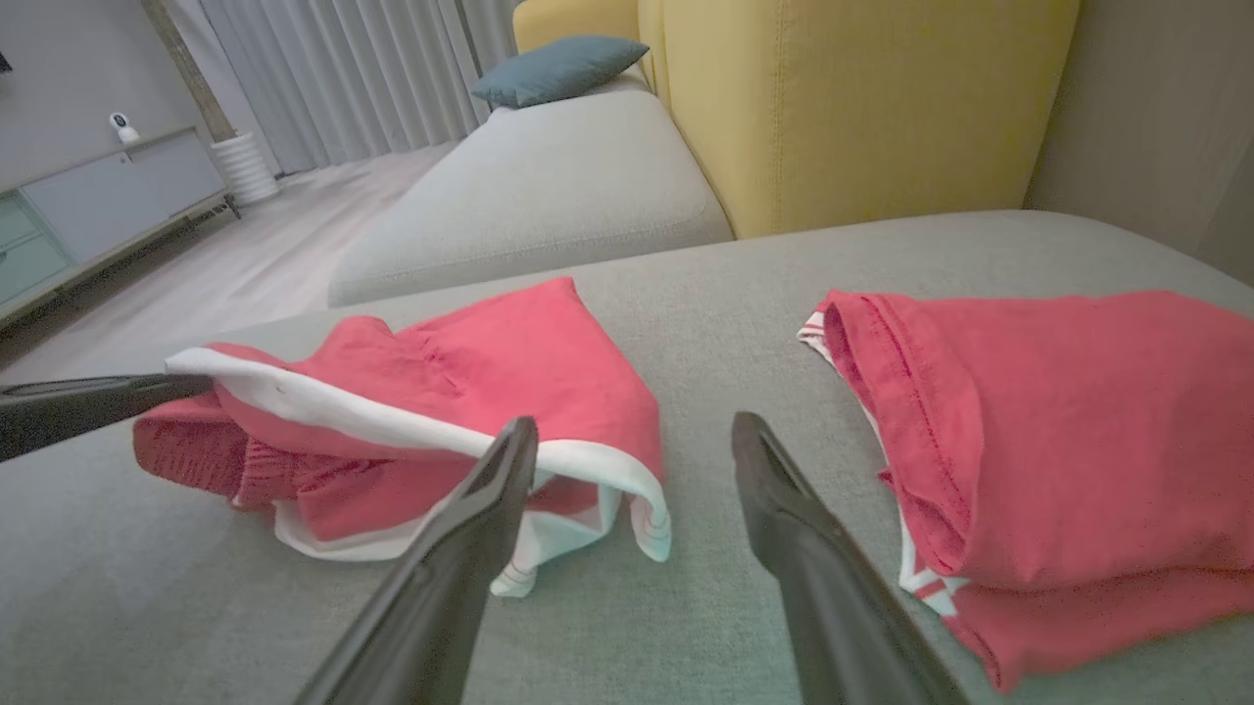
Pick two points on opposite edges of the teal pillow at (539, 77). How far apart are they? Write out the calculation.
Actual size ≈ 52.5 cm
Endpoints: (485, 99), (635, 41)
Apparent size = sqrt((635 - 485)^2 + (99 - 41)^2) = 161 px
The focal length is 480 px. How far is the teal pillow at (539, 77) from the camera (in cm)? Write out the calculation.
Distance = focal length * actual size / apparent size = 480 * 52.5 / 161 = 156.5 cm
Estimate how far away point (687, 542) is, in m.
0.19
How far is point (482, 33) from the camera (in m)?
3.10
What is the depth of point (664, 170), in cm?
71.8
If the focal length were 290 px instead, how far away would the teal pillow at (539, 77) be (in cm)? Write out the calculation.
Distance = focal length * actual size / apparent size = 290 * 52.5 / 161 = 94.6 cm
